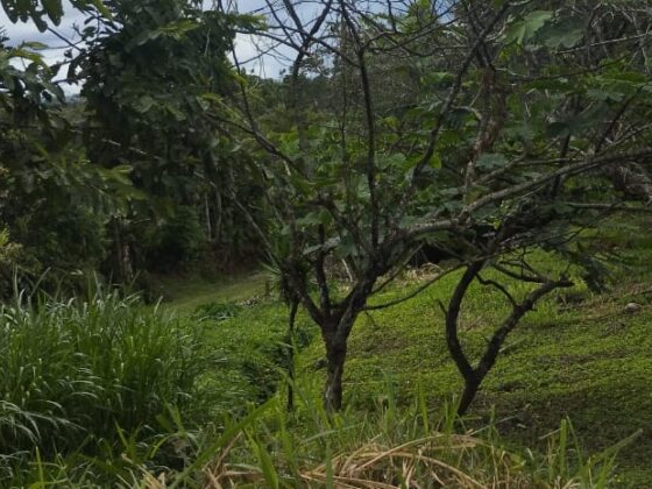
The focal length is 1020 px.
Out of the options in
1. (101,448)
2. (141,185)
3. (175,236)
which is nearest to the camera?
(141,185)

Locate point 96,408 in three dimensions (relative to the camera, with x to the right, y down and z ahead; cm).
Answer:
(-96, 68, 431)

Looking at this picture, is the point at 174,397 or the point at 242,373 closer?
the point at 174,397

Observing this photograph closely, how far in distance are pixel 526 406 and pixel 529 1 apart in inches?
95.5

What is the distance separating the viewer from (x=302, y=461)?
2.58 m

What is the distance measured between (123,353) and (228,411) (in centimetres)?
86

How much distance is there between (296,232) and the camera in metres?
4.24

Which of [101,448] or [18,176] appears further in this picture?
[101,448]

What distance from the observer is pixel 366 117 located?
3890 mm

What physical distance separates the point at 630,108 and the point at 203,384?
7.92 feet

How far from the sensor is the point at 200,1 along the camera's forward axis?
3546 mm

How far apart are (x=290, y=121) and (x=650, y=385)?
2.31m

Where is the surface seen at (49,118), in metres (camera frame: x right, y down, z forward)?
(-0.79, -0.36, 2.96)

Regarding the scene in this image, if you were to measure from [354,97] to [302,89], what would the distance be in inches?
8.1

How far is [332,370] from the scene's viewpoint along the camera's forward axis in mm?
4116

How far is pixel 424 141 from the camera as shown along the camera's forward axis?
4260 mm

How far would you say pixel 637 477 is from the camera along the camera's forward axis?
385 cm

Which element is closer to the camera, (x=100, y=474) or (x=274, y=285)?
(x=100, y=474)

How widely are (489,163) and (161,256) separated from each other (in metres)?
16.9

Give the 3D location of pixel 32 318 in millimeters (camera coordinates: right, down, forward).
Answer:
(-1373, 346, 4838)

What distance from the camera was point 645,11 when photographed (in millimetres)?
3921

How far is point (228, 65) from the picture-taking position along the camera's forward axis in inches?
140

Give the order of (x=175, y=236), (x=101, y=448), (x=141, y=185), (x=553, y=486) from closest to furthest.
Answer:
(x=553, y=486) → (x=141, y=185) → (x=101, y=448) → (x=175, y=236)
